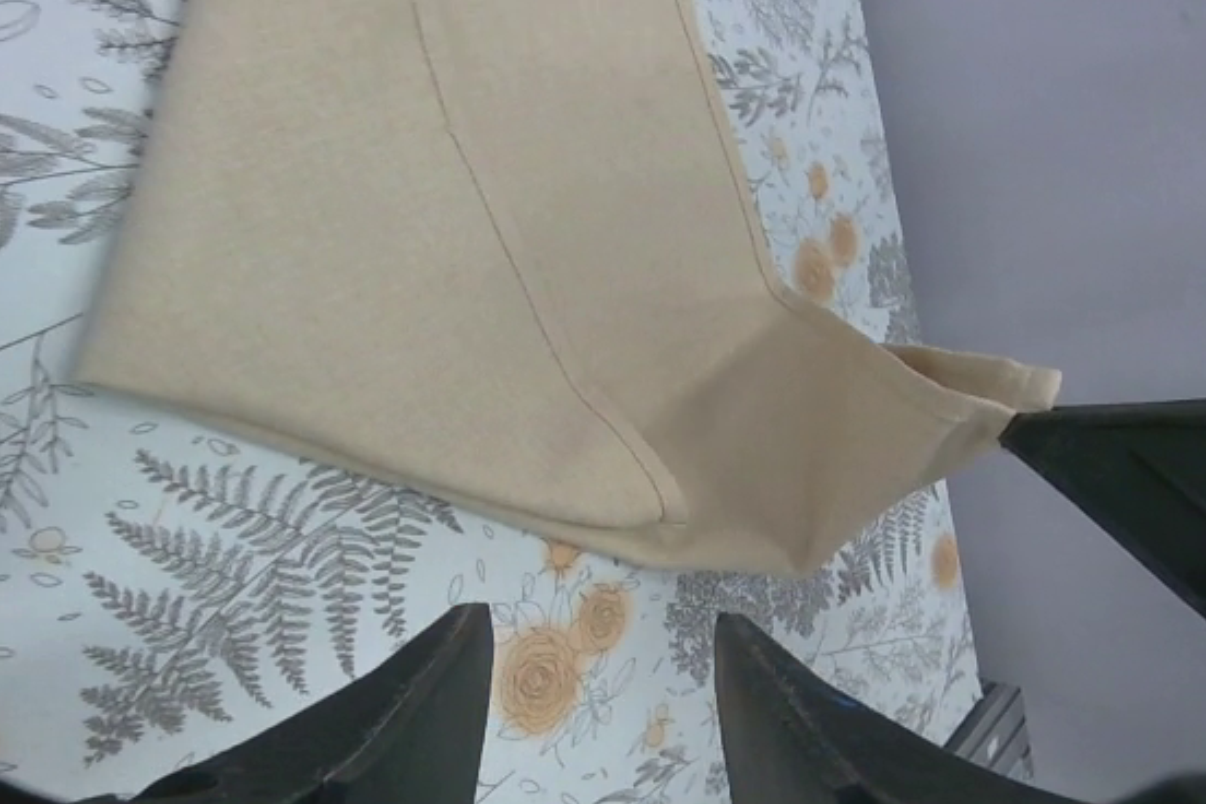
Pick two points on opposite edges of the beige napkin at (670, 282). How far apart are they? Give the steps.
Real size: about 28.3 cm
Opposite edges: (158, 118), (1048, 403)
Size in the image = sqrt((1048 - 158)^2 + (403 - 118)^2) = 935 px
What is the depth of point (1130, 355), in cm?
52.5
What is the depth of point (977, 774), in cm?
8.0
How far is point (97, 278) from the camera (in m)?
0.240
